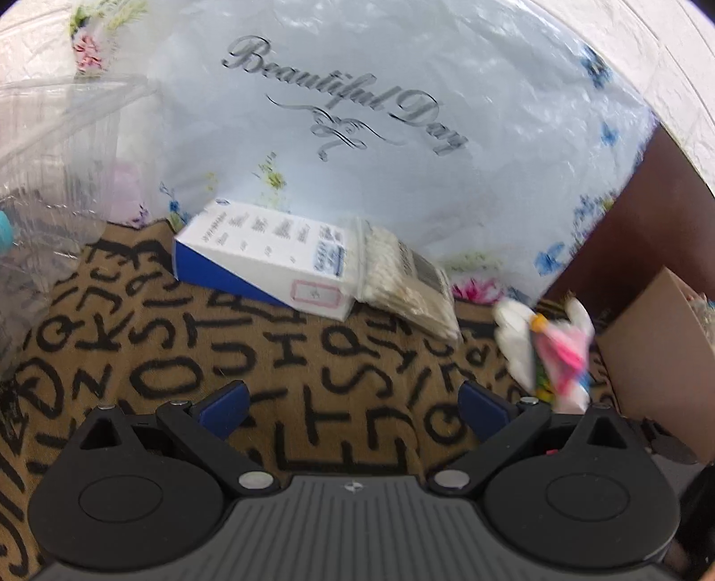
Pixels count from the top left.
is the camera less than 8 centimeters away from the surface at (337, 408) No.
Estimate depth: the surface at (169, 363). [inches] It's roughly 6.0 inches from the lens.
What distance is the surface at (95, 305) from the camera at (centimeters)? 15.8 centimeters, roughly.
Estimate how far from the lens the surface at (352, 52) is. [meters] I'd say 0.157 meters.
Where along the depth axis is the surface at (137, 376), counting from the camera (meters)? Its depth is about 0.140 meters.
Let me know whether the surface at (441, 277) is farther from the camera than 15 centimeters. Yes.
